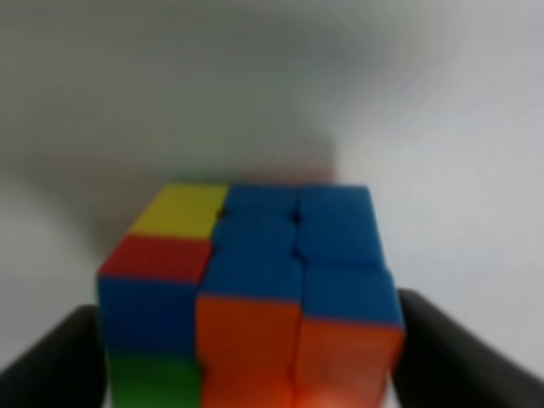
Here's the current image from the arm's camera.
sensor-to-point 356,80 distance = 14.1 centimeters
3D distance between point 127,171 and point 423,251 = 9.3 centimeters
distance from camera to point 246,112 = 14.5 centimeters
